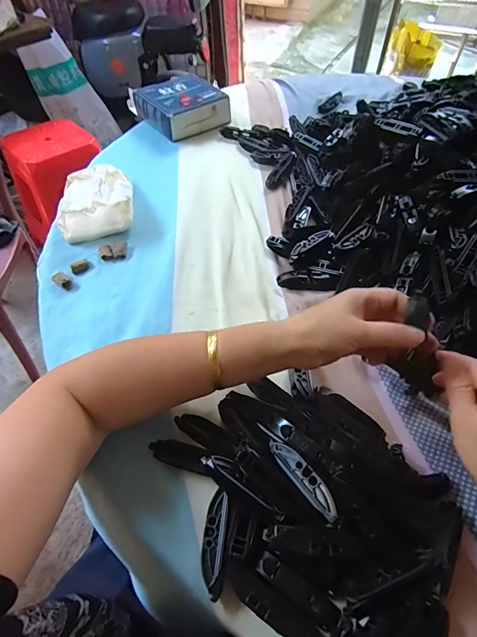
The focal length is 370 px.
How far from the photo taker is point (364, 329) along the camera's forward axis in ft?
0.985

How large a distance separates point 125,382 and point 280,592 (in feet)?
0.653

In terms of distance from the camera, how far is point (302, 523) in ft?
0.938

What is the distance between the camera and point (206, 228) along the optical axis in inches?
21.82

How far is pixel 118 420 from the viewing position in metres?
0.331

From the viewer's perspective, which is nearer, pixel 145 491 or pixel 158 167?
pixel 145 491

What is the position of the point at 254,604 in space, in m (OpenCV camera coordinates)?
(0.012, 0.210, 0.273)

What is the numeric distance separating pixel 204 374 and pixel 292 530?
13.9 cm

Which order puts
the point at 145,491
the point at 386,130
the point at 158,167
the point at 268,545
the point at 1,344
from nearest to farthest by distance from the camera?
the point at 268,545, the point at 145,491, the point at 386,130, the point at 158,167, the point at 1,344

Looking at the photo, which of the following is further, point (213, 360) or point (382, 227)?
point (382, 227)

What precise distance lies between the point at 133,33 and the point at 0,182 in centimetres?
143.7

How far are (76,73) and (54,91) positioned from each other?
17.6 cm

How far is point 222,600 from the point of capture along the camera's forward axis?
287mm

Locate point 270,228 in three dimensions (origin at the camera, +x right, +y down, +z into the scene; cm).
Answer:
(4.7, -13.4, 55.5)

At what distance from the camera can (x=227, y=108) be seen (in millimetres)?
743

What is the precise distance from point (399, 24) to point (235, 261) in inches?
97.17

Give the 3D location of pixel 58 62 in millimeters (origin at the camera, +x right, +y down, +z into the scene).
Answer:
(-907, -1284, 1875)

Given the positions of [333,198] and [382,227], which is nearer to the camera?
[382,227]

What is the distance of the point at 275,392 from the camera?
367 mm

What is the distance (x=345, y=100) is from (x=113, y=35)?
71.32 inches

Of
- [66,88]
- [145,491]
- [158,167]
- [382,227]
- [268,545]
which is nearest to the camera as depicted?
[268,545]

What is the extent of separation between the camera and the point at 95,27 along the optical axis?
6.689 feet

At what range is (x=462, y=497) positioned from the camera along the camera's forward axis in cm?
32.5
